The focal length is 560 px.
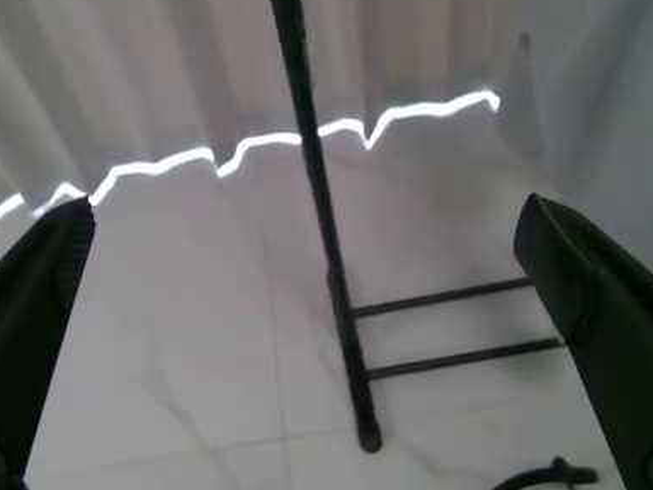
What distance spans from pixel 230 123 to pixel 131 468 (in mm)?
942

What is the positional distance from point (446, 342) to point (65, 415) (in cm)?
78.3

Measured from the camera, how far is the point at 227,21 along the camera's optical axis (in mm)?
1344

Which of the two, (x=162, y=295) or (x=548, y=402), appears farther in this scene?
(x=162, y=295)

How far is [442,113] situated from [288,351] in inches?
34.01

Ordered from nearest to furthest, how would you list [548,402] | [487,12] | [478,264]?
[548,402]
[478,264]
[487,12]

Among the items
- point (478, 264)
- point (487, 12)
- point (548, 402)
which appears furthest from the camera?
point (487, 12)

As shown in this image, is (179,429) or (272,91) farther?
(272,91)

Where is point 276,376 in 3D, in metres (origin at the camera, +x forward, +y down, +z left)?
(1.111, 0.264, 0.103)

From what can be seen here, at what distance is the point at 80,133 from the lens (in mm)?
1461

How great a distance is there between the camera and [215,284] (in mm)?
1278

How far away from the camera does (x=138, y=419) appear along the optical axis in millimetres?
1067

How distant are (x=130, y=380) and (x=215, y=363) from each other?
18.4 cm

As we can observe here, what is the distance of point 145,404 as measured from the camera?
1.089 meters

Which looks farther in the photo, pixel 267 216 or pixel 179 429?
pixel 267 216

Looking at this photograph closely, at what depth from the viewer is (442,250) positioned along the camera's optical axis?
1.273 m

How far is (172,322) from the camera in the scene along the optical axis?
121.8cm

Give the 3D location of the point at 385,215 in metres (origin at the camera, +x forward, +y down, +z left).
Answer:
(1.364, -0.073, -0.138)

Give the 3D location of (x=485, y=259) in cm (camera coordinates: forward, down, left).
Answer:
(124.8, 3.1, -34.0)

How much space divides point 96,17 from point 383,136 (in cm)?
81.6

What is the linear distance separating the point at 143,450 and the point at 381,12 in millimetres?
1149

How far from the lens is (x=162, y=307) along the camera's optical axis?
1.250m

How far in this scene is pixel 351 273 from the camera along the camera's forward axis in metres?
1.252
